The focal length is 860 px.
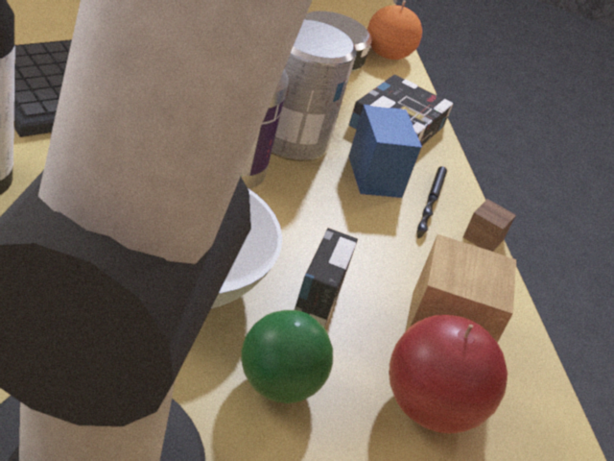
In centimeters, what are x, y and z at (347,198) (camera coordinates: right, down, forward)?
(3.7, -2.9, 77.1)

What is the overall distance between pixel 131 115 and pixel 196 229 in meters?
0.06

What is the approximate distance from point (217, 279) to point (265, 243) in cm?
27.0

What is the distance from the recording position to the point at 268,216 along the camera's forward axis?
649mm

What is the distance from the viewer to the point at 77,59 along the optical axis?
0.29 m

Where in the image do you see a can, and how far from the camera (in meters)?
[313, 91], 0.746 meters

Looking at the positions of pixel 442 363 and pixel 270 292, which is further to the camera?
pixel 270 292

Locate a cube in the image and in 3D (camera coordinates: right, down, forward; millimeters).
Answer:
[465,285], at (114, 39, 613)

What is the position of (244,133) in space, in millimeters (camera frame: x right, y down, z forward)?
(-23, -35, 308)

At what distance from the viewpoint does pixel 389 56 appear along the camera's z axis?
98.1 cm

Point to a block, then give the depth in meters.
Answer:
(384,152), 0.753 meters

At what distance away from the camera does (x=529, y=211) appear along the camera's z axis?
2.52 meters

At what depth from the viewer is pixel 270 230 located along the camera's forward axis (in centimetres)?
64.4

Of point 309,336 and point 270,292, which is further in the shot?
point 270,292

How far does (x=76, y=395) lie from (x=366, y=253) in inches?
15.41

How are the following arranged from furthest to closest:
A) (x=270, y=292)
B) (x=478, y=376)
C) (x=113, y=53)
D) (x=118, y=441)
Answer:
(x=270, y=292)
(x=478, y=376)
(x=118, y=441)
(x=113, y=53)

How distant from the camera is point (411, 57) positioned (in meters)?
1.02

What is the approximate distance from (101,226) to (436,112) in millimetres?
597

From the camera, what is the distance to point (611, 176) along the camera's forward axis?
2.79 meters

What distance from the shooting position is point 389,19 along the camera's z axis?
0.96m
